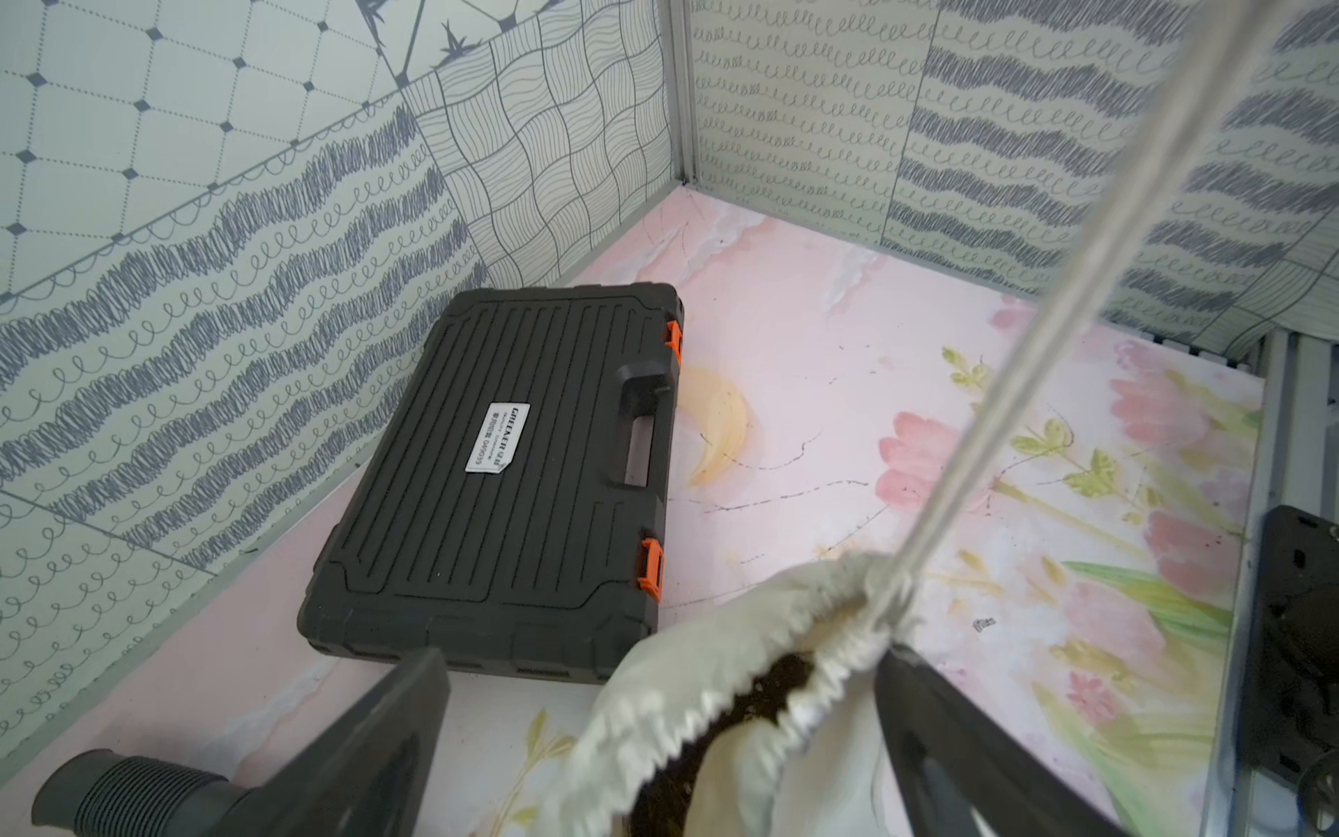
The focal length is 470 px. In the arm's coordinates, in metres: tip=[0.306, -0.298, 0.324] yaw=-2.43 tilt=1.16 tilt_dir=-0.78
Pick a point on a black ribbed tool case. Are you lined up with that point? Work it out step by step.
Black ribbed tool case: at (495, 553)
Spot straight below the gripper: (735, 774)
Gap right in the picture ~ -0.166 m
Gap up in the picture ~ 0.126 m
Picture right, in the arm's axes = (cos(yaw), sin(yaw)) = (cos(-2.43), sin(-2.43)) = (-0.757, -0.653)
Picture up, in the arm's axes = (-sin(yaw), cos(yaw)) = (0.653, -0.757)
Move = gap right * picture right + gap up * picture up = -0.166 * (-0.757, -0.653) + 0.126 * (0.653, -0.757) = (0.208, 0.013) m
Target = tip + move = (0.306, -0.298) + (0.208, 0.013) = (0.514, -0.285) m
Distance to move = sqrt(0.208**2 + 0.013**2) = 0.208 m
Lined up (within 0.02 m)? 0.208 >= 0.02, so no
